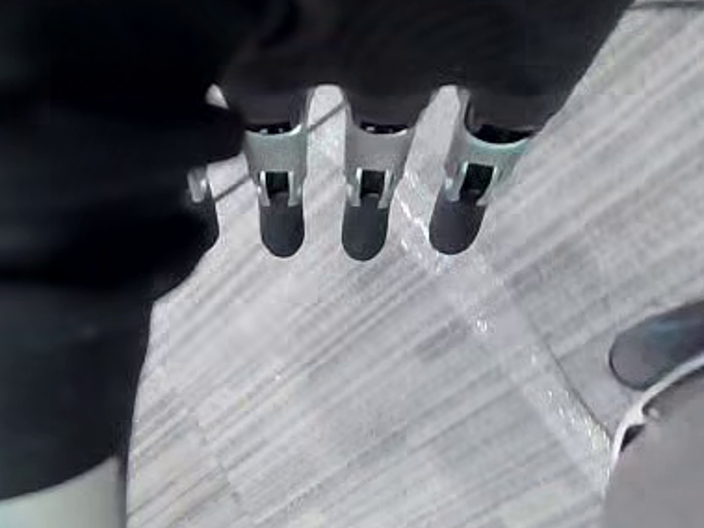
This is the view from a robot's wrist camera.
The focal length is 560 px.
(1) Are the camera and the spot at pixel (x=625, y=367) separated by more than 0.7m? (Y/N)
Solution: N
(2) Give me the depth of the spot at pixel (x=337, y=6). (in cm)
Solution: Somewhere near 7.4cm.
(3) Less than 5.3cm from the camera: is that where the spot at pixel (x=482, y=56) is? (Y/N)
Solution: N
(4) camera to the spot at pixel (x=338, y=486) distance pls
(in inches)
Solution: The camera is 24.5in from the spot at pixel (x=338, y=486).
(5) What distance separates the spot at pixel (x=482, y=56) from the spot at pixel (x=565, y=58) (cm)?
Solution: Approximately 1.5cm.
